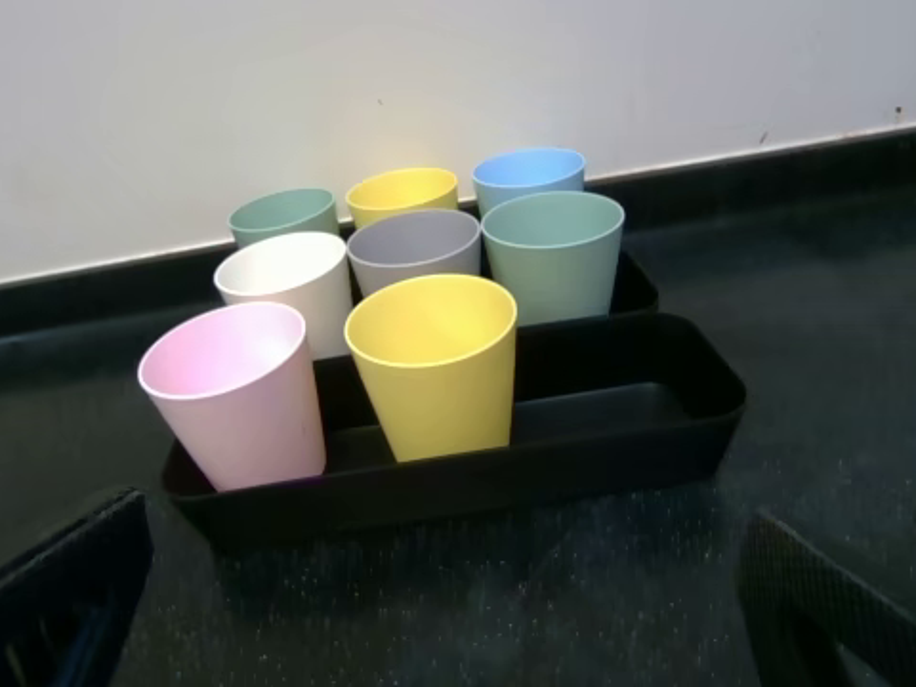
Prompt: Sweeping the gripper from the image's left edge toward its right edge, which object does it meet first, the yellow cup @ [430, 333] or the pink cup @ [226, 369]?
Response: the pink cup

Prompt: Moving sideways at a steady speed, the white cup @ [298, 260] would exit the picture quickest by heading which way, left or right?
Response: left

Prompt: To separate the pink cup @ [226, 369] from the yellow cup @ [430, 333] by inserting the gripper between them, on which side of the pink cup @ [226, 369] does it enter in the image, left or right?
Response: right

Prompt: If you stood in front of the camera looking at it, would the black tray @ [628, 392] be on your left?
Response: yes

